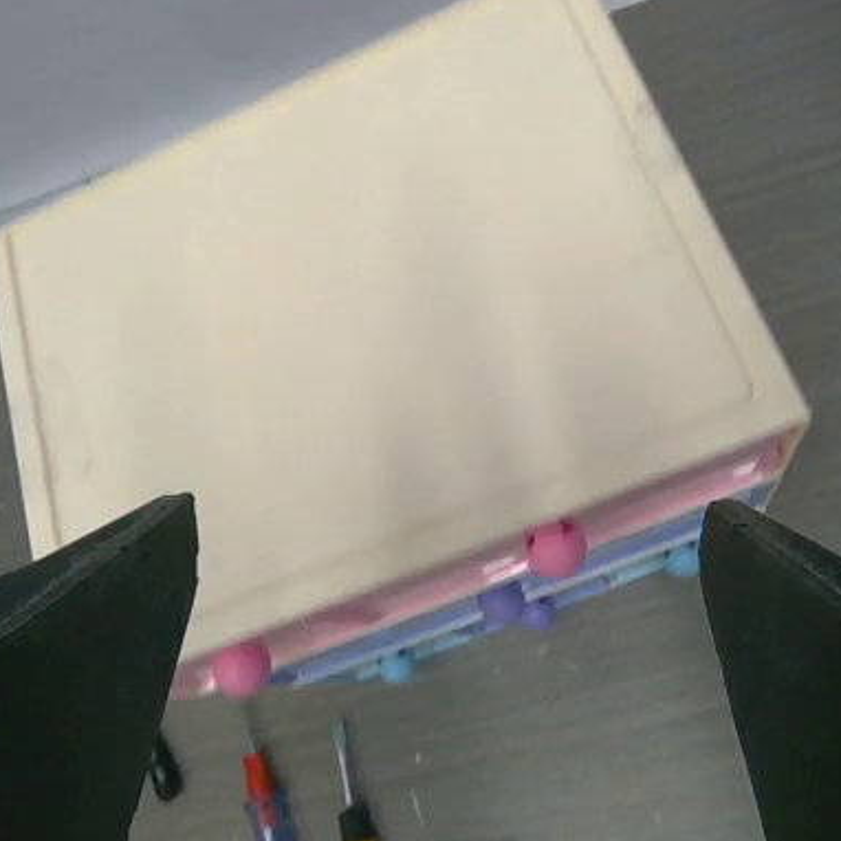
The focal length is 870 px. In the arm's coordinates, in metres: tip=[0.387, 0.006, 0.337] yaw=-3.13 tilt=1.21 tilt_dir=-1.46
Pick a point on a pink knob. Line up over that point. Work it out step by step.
Pink knob: at (553, 544)
Going straight down, the gripper lands at: (612, 635)
Gap right in the picture: about 0.002 m
Gap up in the picture: about 0.013 m
Picture right, in the arm's axes = (cos(yaw), sin(yaw)) = (cos(-3.13), sin(-3.13)) = (-1.000, -0.012)
Picture up, in the arm's axes = (-sin(yaw), cos(yaw)) = (0.012, -1.000)
Move = gap right * picture right + gap up * picture up = 0.002 * (-1.000, -0.012) + 0.013 * (0.012, -1.000) = (-0.002, -0.013) m
New position = tip + move = (0.387, 0.006) + (-0.002, -0.013) = (0.385, -0.007) m
Distance to move = sqrt((-0.002)^2 + (-0.013)^2) = 0.013 m
Lined up before the move (within 0.02 m)? 0.013 < 0.02, so yes
